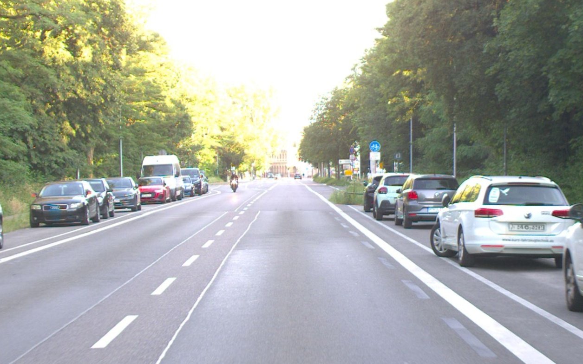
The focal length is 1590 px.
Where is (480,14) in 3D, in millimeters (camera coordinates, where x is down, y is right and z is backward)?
(-5773, 6535, -55080)

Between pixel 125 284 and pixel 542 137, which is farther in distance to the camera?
pixel 542 137

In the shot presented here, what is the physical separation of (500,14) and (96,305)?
38141mm

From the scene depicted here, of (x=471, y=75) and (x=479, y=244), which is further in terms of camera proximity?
(x=471, y=75)

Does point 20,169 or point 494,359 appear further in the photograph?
point 20,169

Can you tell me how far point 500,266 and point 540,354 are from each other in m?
11.1

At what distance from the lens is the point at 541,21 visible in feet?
146

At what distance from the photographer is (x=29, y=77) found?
72.8m

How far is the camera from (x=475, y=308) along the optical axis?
1782cm

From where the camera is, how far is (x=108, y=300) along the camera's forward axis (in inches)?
761

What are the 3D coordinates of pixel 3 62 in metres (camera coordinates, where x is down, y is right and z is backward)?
(-5.69, -13.81, -76.50)

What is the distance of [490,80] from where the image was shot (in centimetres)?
5576

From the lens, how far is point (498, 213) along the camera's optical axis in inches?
975

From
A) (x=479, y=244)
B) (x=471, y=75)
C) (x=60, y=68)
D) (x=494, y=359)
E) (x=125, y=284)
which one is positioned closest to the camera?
(x=494, y=359)

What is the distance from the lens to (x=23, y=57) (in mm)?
72719

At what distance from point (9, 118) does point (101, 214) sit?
29.4 m

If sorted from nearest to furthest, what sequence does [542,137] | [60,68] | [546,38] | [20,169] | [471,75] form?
1. [546,38]
2. [471,75]
3. [542,137]
4. [60,68]
5. [20,169]

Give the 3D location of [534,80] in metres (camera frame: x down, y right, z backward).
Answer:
(-3.30, 7.91, -51.73)

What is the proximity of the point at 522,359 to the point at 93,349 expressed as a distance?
12.0 feet

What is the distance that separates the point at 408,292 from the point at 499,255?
5.32 m

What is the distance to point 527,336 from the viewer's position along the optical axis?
1490 centimetres

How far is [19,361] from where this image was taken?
12950 mm

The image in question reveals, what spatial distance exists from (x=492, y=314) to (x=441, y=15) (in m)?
39.2
